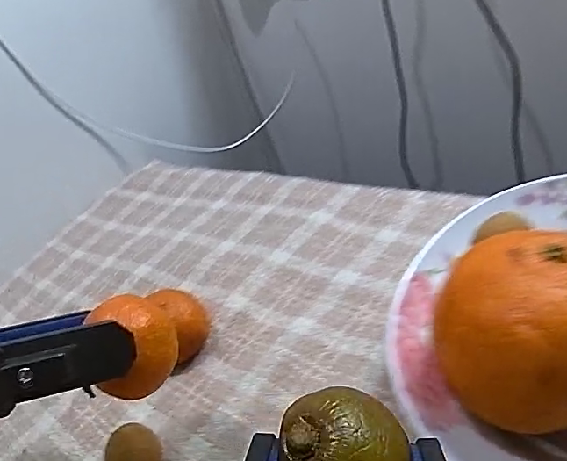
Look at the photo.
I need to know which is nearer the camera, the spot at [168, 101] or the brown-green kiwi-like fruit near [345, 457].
brown-green kiwi-like fruit near [345, 457]
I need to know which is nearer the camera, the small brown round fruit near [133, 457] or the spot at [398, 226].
small brown round fruit near [133, 457]
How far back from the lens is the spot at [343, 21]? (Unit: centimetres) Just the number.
49.3
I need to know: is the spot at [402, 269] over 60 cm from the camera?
No.
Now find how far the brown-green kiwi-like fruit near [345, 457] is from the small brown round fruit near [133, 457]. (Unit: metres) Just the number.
0.137
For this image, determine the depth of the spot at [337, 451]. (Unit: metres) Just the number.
0.101
